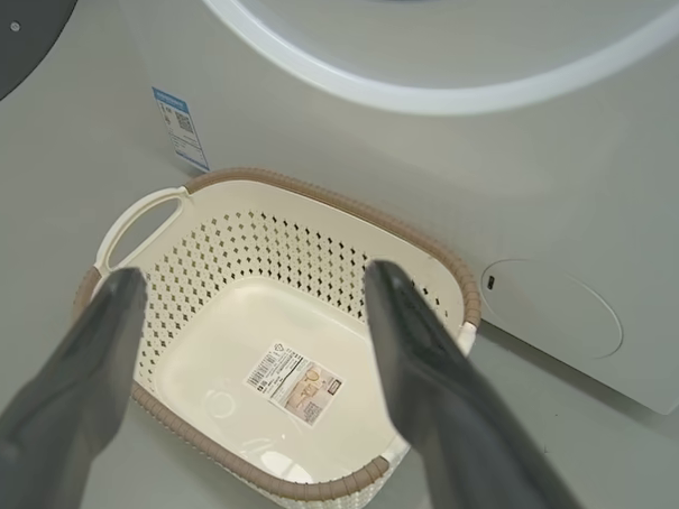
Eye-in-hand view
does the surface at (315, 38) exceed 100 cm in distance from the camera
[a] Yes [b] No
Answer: [b] No
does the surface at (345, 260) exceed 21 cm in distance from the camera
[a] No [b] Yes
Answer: [b] Yes
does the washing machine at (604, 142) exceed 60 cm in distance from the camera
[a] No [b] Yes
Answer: [a] No
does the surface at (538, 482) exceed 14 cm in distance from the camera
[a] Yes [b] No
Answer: [b] No
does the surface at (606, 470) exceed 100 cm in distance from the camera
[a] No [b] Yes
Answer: [a] No
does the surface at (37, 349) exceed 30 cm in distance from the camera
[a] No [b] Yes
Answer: [b] Yes
